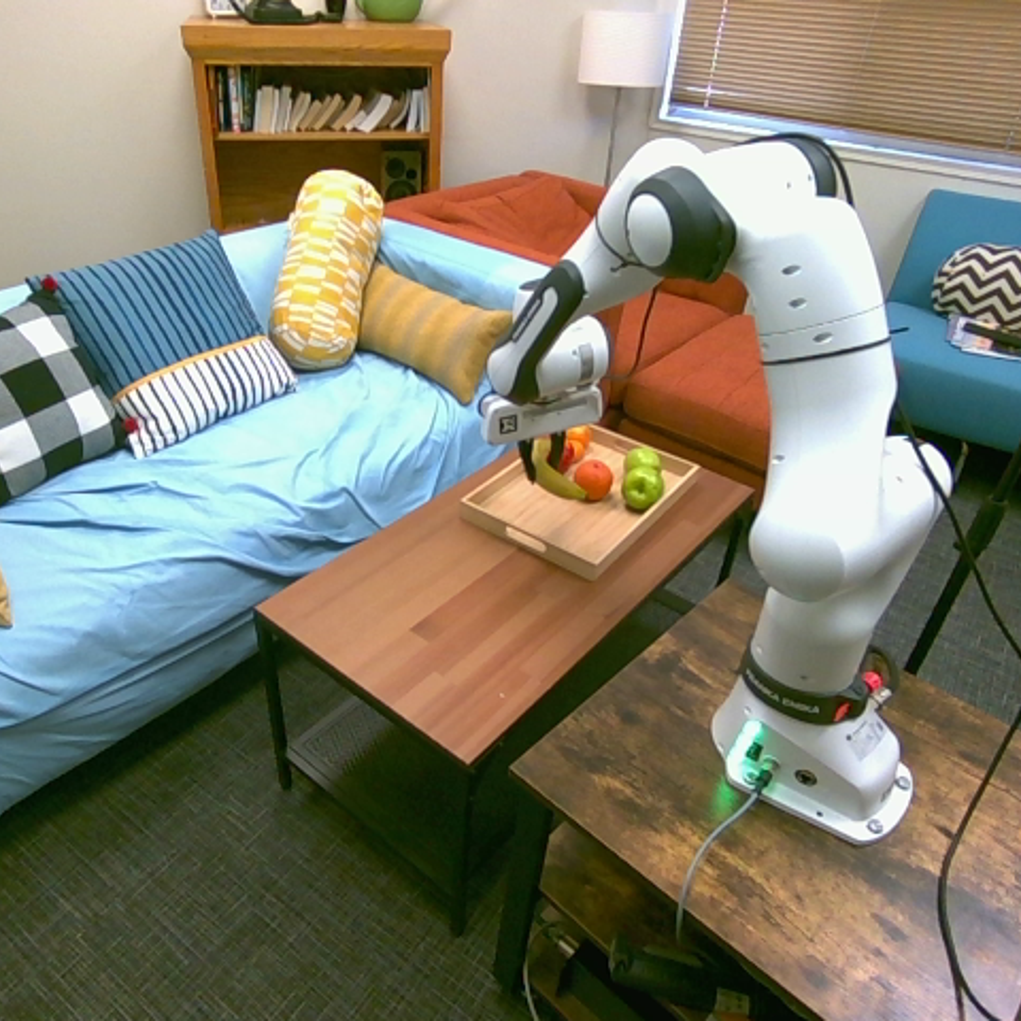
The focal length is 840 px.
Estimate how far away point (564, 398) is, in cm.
133.6
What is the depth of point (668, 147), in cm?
86.9
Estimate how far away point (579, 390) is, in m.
1.320
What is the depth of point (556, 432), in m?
1.374
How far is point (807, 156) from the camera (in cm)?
79.8
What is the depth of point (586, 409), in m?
1.356
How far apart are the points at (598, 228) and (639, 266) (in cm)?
6.6
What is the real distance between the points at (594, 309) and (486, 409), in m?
0.324
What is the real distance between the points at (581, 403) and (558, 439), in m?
0.073
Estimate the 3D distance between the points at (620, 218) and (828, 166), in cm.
21.0
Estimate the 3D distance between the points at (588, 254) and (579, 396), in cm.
37.6
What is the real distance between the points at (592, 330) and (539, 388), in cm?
11.4
